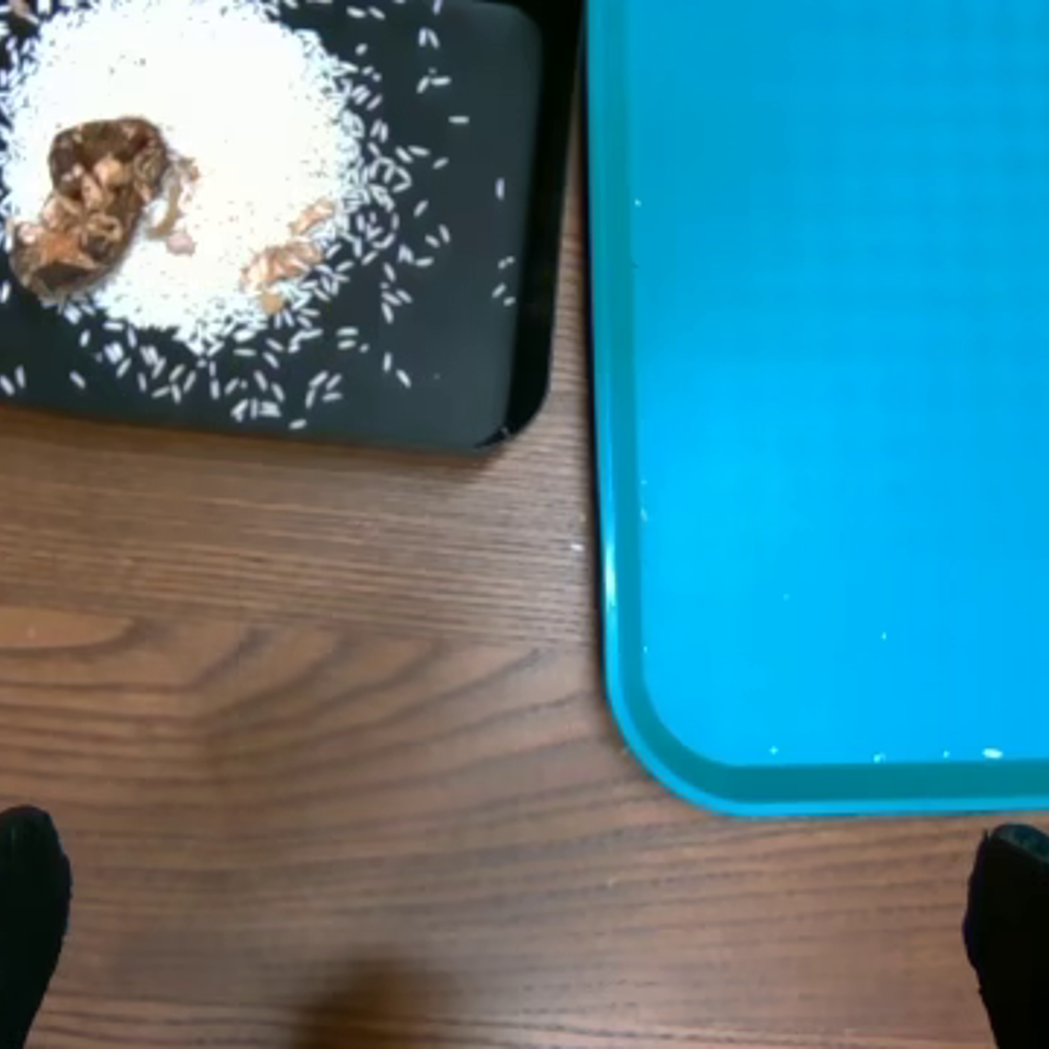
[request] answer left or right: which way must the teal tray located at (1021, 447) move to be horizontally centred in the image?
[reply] Left.
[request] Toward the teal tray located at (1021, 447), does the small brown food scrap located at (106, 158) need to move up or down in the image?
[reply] Down.
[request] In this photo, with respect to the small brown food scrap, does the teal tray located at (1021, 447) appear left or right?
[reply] Right.
